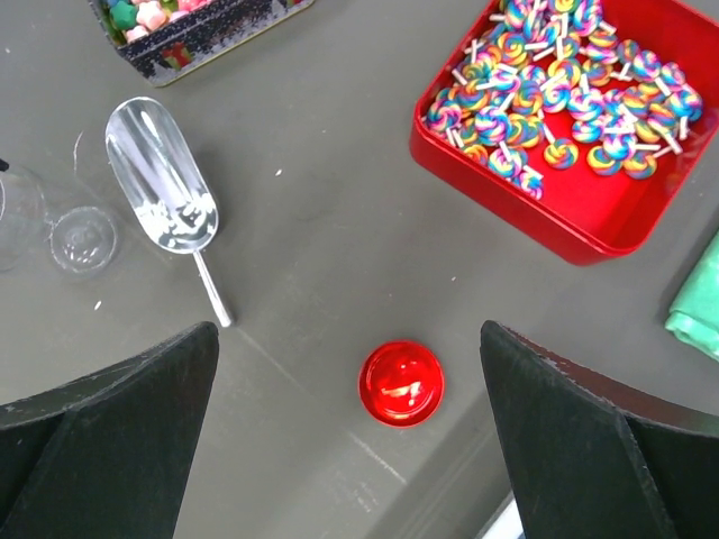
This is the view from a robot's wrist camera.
<question>Give the 3D distance separating the spot at pixel 252,490 and the spot at pixel 98,191. Reply in plain English.</question>
<answer>About 28.0 cm.</answer>
<question>How far into the scene is the spot at pixel 711,408, counting from the camera? Reply in plain English.</question>
<answer>33.2 cm or so.</answer>
<question>If I'm looking through this camera, how far away is the spot at pixel 252,490? Reply in plain English.</question>
<answer>Around 34.0 cm.</answer>
<question>Does the spot at pixel 382,382 lie beyond 60 cm of the camera? Yes or no?</question>
<answer>no</answer>
<question>distance the spot at pixel 308,390 and the spot at pixel 462,438
Reply in plain English.</question>
<answer>12.5 cm</answer>
